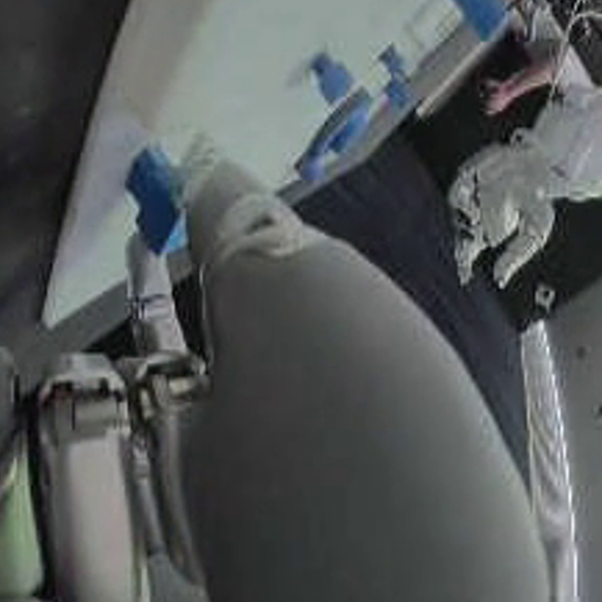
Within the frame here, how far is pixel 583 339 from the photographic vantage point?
2316 mm

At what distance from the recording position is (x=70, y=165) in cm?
9.8

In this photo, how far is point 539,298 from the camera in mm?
2907

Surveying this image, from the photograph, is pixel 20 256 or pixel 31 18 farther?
pixel 20 256

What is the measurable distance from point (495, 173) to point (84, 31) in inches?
16.78

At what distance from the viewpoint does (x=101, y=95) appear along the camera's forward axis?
0.277 feet

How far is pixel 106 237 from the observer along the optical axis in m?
0.145

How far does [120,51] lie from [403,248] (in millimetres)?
1783

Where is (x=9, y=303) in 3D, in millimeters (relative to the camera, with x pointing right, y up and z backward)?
(-116, 0, -120)

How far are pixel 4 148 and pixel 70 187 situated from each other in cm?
3.4

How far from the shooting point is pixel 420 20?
228 millimetres

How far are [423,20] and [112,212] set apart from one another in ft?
0.742

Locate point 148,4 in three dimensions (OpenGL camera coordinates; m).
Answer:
(-0.033, 0.054, -0.070)

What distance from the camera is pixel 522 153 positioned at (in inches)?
14.75

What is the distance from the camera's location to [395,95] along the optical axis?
1.136 ft

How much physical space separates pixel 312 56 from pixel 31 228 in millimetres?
118

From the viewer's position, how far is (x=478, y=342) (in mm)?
1990

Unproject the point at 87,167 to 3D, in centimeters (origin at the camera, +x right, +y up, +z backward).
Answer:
(-6.3, 3.3, -9.8)

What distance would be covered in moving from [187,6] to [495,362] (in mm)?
2375
